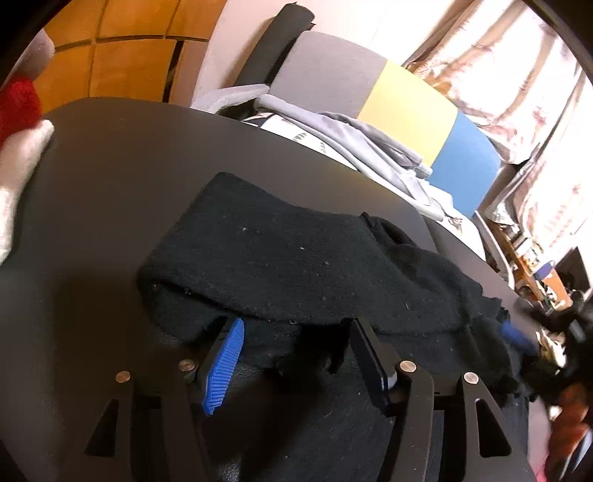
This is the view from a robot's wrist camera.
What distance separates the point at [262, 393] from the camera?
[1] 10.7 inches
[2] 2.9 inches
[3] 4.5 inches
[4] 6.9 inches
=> [3]
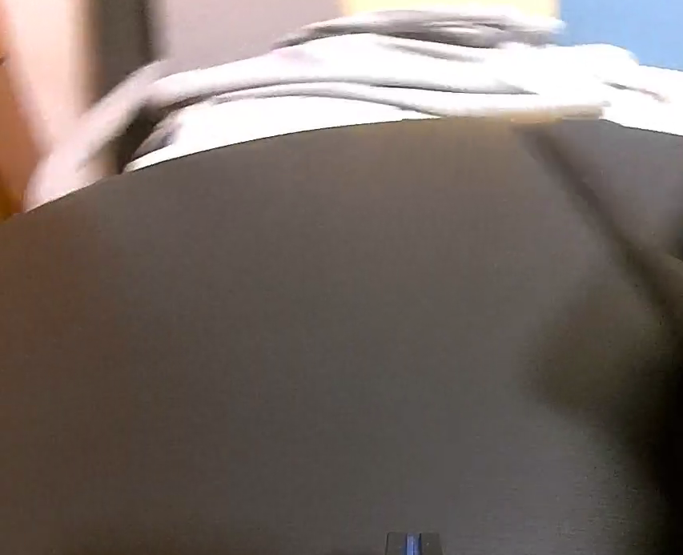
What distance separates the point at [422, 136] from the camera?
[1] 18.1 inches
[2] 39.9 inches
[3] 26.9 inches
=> [1]
